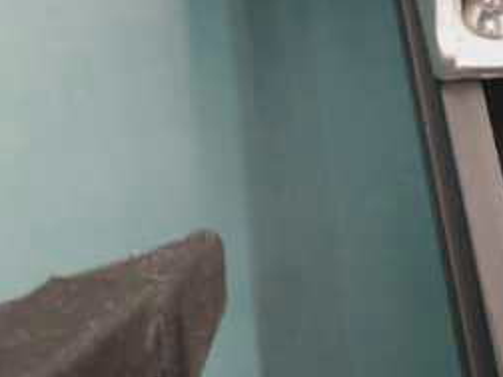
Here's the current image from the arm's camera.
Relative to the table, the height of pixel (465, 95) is 0.036 m.
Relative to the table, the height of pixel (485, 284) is 0.036 m.
